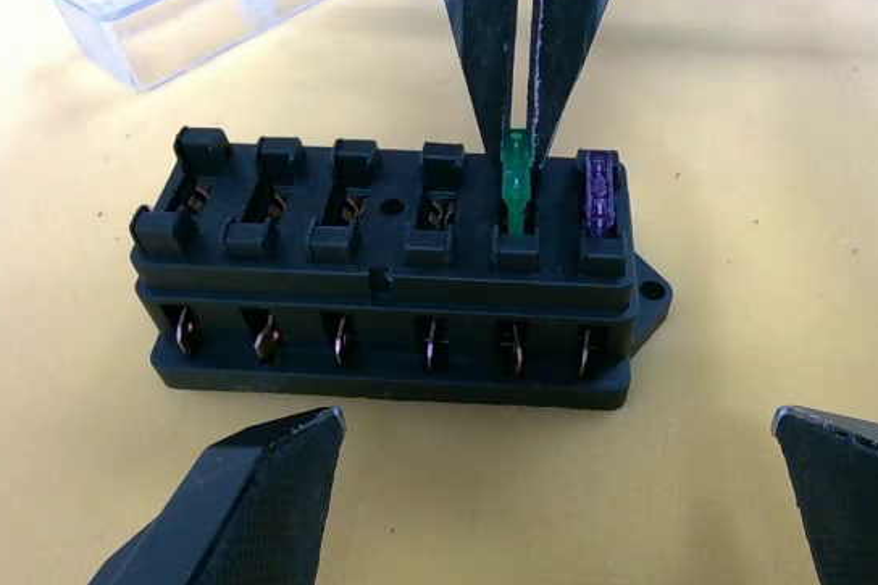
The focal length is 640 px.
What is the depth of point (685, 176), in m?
0.16
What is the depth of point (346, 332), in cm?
12.0
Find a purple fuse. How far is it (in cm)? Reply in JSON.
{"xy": [599, 206], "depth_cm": 11.0}
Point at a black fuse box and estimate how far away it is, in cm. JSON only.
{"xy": [351, 267], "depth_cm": 11.0}
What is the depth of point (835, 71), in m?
0.19
